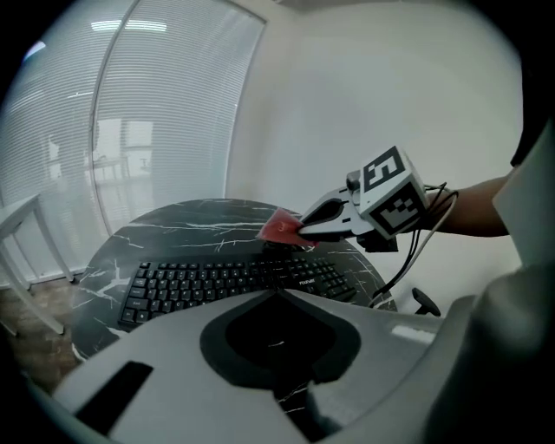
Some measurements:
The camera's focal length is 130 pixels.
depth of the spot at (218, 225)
It's about 38.5 centimetres away.
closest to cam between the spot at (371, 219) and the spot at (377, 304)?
It's the spot at (371, 219).
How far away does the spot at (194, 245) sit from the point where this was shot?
28.5 centimetres from the camera.
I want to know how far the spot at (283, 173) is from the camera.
Somewhere near 104.8 centimetres.
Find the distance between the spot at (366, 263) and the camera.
The spot at (366, 263) sits about 38.5 centimetres away.
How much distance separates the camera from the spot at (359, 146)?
Approximately 61.0 centimetres.
